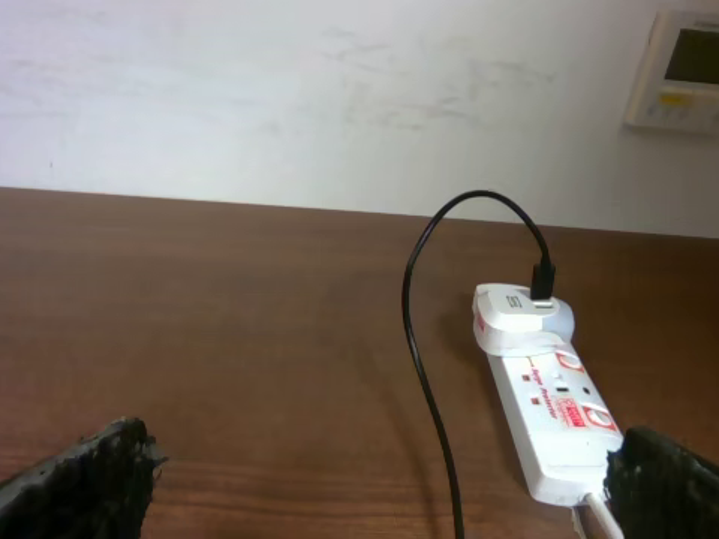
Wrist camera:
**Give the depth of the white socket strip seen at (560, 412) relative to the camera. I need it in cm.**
30.8 cm.

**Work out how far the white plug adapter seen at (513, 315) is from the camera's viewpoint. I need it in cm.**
34.8 cm.

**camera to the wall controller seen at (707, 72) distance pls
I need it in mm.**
529 mm.

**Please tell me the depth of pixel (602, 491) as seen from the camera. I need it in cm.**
26.7 cm.

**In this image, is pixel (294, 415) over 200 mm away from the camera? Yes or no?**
Yes.

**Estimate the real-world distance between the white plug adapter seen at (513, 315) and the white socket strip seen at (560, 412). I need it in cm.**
7.4 cm.

